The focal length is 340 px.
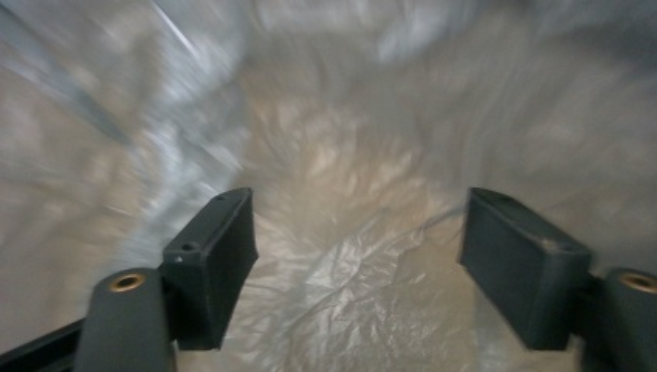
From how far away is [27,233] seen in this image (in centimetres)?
29.3

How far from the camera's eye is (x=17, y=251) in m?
0.287

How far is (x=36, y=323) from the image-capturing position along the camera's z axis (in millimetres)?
270

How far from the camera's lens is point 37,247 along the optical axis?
11.50 inches

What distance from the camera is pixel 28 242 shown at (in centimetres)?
29.1

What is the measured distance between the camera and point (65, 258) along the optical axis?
295 millimetres
